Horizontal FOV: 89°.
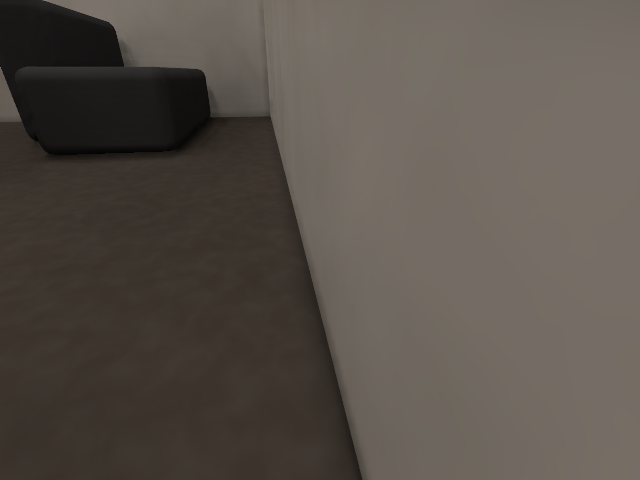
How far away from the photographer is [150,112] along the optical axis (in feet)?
4.47

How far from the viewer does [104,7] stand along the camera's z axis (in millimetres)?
2184

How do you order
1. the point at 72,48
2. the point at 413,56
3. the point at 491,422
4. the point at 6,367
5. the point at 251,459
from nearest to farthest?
the point at 491,422 < the point at 413,56 < the point at 251,459 < the point at 6,367 < the point at 72,48

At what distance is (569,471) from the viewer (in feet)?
0.24

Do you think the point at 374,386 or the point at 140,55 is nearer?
the point at 374,386

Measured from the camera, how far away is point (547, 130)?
73 mm

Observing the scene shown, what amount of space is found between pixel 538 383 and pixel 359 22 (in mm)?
208

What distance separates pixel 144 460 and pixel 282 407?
13.4cm

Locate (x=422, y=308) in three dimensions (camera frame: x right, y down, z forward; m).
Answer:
(0.045, 0.030, 0.143)

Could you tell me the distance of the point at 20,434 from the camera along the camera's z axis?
32.6 cm

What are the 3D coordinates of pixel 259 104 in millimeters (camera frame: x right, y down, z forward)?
(-481, -1078, 2605)

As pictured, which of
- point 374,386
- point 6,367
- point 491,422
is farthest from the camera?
point 6,367

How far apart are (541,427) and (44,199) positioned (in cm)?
120.0

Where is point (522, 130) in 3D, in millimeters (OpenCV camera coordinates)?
(50, -27, 80)

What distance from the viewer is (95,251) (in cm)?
65.8

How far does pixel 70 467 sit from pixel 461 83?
422 millimetres

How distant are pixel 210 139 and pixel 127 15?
1.31 meters

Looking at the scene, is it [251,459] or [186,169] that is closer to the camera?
[251,459]

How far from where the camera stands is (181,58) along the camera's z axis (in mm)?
2382

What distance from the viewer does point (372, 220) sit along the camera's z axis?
0.20 meters

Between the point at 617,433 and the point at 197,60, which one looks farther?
the point at 197,60

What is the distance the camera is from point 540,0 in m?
0.07

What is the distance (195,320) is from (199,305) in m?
0.04
